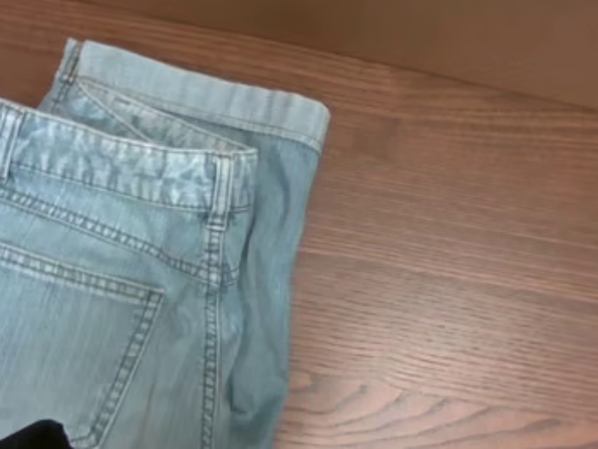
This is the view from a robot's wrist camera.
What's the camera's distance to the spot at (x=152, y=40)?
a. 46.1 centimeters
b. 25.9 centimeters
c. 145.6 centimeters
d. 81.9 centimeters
a
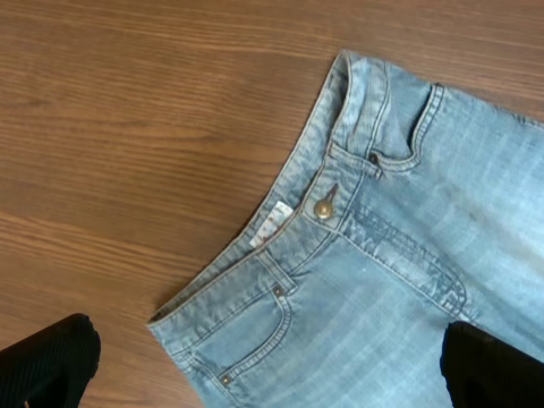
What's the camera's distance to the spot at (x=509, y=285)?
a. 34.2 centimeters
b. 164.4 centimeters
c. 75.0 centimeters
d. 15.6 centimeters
a
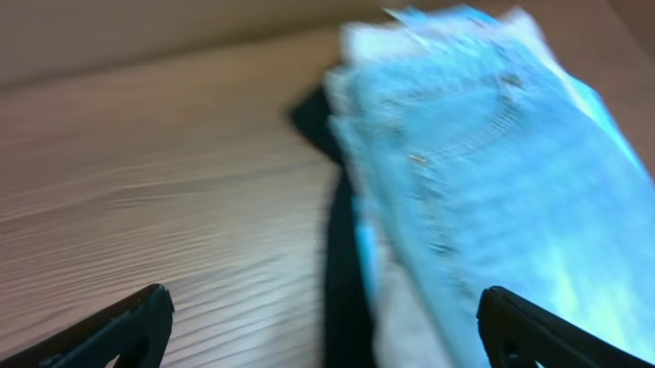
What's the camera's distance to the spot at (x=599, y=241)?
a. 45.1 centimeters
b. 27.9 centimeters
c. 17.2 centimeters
b
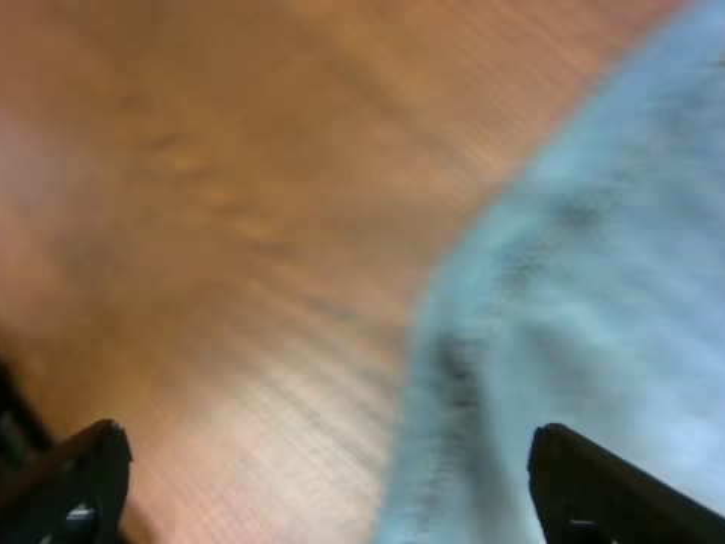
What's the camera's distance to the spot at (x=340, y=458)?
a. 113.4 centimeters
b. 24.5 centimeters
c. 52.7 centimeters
b
